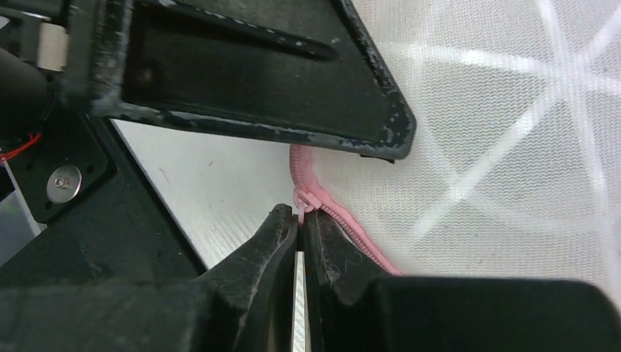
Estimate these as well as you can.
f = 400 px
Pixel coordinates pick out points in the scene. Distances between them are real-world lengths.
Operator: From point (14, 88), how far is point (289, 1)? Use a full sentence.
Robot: Point (14, 88) and point (289, 1) sit about 28.1 cm from each other.
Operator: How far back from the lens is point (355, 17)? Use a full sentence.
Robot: In camera coordinates, point (355, 17) has a depth of 10.4 cm.
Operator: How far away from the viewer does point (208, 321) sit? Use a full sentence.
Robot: From where the picture was taken, point (208, 321) is about 4.2 cm away.
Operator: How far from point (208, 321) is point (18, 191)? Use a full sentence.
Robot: The actual distance between point (18, 191) and point (208, 321) is close to 34.5 cm.
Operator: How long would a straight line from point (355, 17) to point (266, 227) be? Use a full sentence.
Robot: The 3D distance between point (355, 17) and point (266, 227) comes to 6.3 cm.
